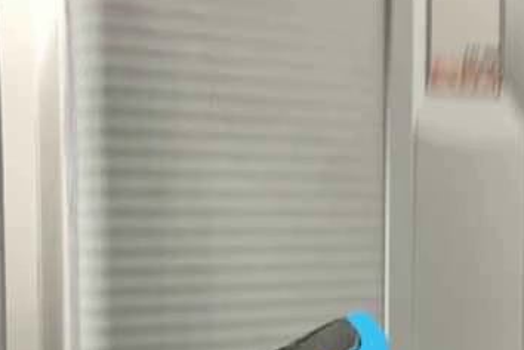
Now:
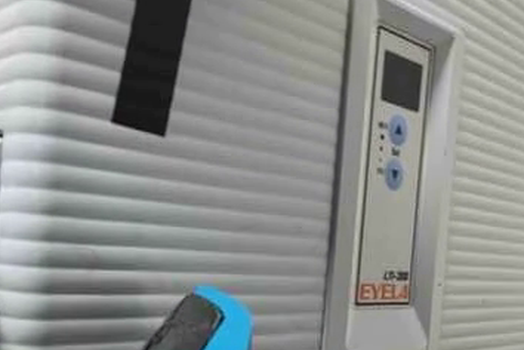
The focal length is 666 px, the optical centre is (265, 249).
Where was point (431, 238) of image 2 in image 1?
[522, 24]
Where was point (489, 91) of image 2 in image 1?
out of view
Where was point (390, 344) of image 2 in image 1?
[474, 134]
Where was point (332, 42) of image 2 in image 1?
out of view
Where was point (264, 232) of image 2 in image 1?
[304, 10]
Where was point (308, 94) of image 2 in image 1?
out of view
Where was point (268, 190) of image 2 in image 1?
out of view
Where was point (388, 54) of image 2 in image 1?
out of view
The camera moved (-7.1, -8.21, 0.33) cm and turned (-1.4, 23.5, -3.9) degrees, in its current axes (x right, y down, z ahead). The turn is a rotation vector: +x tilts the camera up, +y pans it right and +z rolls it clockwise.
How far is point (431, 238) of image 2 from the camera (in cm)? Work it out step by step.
In image 1: (522, 24)
Lens distortion: small
Without the rotation = (522, 24) rotated by (1.4, -23.5, 3.9) degrees = (252, 30)
Disparity in y = 30 − 238 = -208 px
Pixels from centre = 30 − 249 = -219 px
Depth = (focal length × move down − pixels from centre × move ahead) ÷ disparity = (666 × (-8.21) − (-219) × 0.33) ÷ (-208) = (-5467.86 − (-72.27)) ÷ (-208) = -5395.59 ÷ (-208) = 25.9 cm
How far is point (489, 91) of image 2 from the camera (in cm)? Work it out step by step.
In image 1: out of view, so can't triangulate
Depth by eye ≈ 28.5 cm
